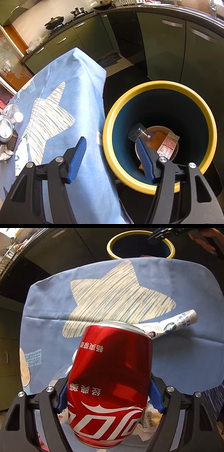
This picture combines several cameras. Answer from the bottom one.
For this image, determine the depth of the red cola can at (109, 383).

0.073 metres

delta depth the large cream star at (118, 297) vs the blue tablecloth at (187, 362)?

0.041 metres

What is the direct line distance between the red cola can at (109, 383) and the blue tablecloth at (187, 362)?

0.148 metres

